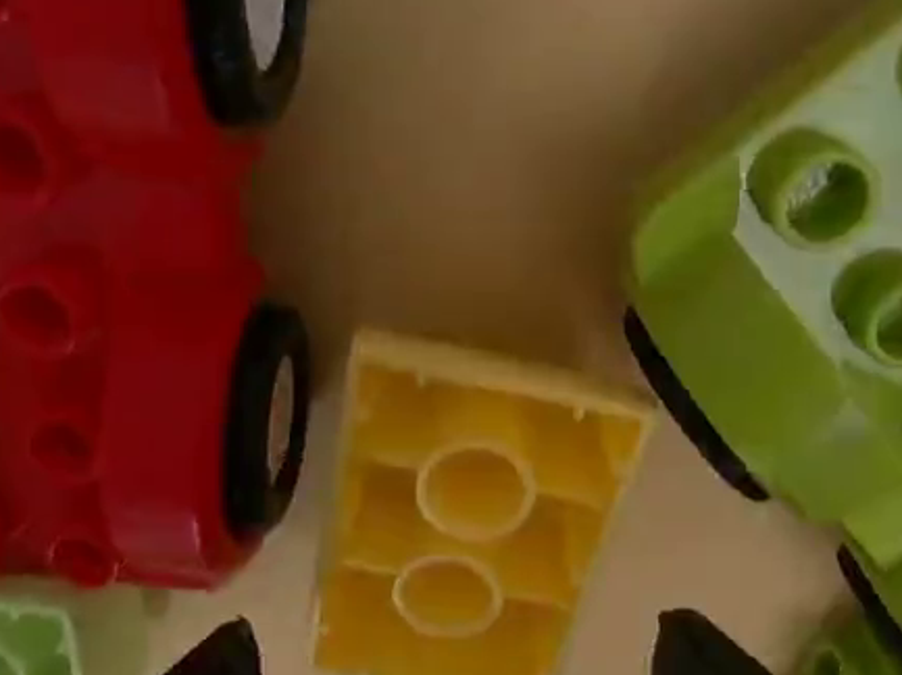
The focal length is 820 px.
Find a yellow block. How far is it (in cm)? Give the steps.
Location: (451, 546)
Edge pixels: (339, 497), (591, 560)
Size in pixels = √((591 − 339)² + (560 − 497)²) = 260 px
True size ≈ 3.0 cm
Distance from the camera = focal length × true size ÷ size in pixels = 820 × 3.0 ÷ 260 = 9.5 cm
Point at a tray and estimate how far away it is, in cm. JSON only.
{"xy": [461, 148], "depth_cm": 9.6}
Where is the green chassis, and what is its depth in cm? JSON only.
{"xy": [753, 336], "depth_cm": 7.6}
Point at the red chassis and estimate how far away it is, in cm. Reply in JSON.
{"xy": [88, 65], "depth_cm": 6.6}
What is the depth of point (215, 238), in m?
0.079
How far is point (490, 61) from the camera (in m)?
0.091
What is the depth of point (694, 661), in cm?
8.0
